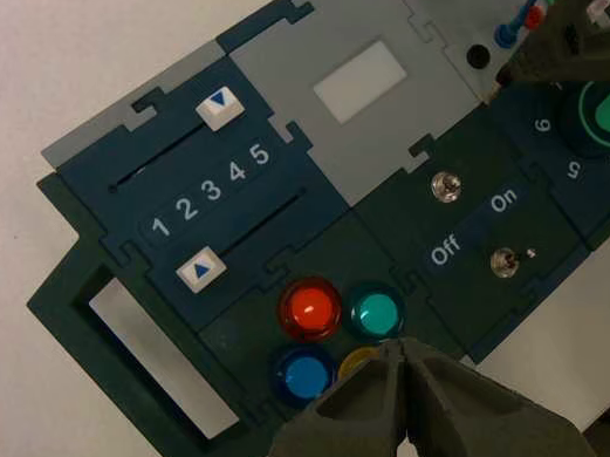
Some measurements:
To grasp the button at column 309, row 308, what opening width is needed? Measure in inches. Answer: Roughly 1.2 inches.
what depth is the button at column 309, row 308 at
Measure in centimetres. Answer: 24.5 centimetres, roughly.
